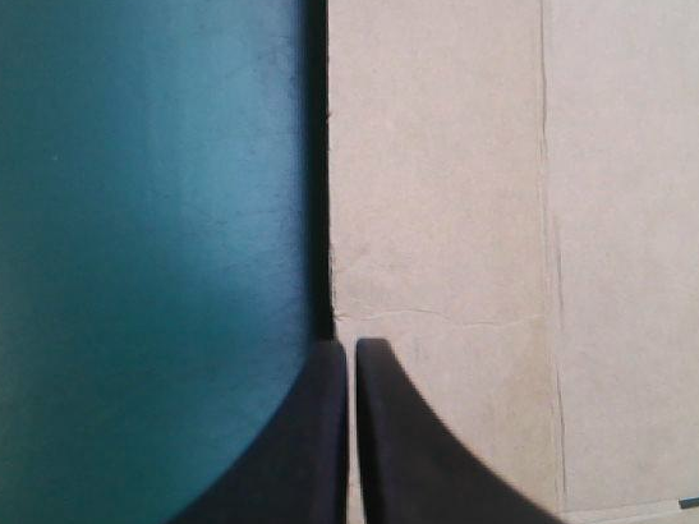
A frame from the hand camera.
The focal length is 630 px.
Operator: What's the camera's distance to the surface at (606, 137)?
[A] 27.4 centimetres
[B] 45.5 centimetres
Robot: A
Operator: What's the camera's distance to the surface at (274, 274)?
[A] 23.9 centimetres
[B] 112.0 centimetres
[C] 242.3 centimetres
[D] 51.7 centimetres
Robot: A
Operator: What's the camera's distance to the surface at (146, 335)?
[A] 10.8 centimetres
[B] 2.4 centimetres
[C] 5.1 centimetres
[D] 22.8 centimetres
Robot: D
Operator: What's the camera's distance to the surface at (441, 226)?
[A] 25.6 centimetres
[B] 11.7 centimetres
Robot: A
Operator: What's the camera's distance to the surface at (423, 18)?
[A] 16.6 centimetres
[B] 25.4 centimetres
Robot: B
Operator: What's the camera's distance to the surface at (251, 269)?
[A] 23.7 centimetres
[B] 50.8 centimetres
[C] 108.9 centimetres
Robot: A
